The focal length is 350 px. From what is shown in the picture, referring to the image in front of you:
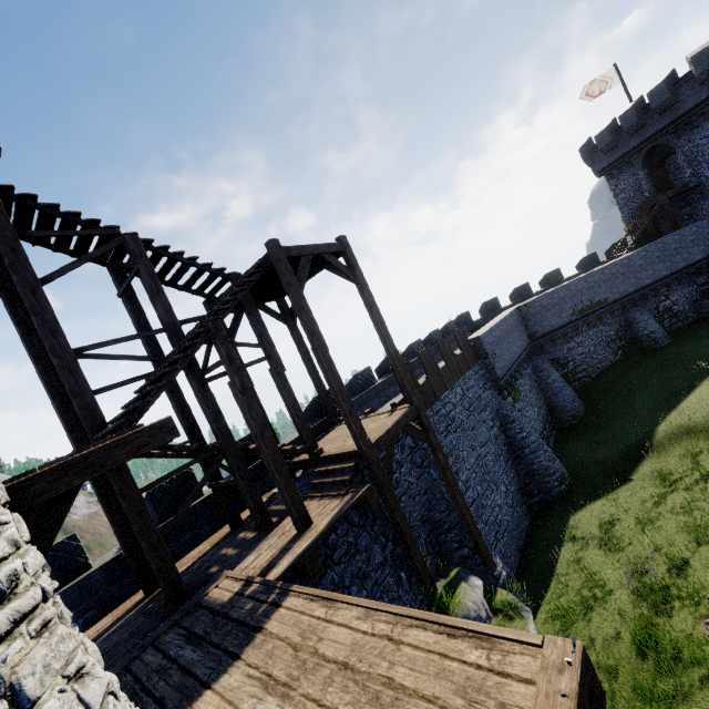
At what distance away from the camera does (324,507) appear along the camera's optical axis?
8.64 metres

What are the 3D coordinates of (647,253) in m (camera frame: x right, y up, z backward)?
(21.35, 7.39, -25.83)

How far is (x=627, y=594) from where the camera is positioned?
1016 centimetres

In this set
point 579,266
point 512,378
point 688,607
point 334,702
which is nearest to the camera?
point 334,702

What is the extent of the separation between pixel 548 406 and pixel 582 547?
1242 centimetres

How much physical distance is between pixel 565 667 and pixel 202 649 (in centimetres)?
505

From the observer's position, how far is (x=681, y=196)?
27188 mm

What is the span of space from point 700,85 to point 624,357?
1834 centimetres

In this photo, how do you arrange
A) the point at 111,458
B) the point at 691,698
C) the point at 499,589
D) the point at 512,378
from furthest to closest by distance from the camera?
the point at 512,378 > the point at 499,589 > the point at 691,698 > the point at 111,458

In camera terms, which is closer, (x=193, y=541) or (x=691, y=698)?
(x=691, y=698)

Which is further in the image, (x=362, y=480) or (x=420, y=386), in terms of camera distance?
(x=420, y=386)

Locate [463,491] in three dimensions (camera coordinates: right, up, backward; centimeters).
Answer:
(436, -546, -1415)

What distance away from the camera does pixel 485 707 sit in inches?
117

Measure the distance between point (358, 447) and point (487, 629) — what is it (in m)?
5.94

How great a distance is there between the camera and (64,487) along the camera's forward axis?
425 cm

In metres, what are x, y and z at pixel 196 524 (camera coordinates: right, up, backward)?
(-4.56, -4.91, -10.24)

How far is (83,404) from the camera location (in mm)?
7062

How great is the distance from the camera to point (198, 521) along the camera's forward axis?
1030 centimetres

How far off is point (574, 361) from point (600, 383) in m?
2.21

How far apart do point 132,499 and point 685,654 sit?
12.4m

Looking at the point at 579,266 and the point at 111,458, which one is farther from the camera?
the point at 579,266

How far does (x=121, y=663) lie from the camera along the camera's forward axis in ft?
19.3

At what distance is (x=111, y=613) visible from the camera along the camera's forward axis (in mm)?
8211
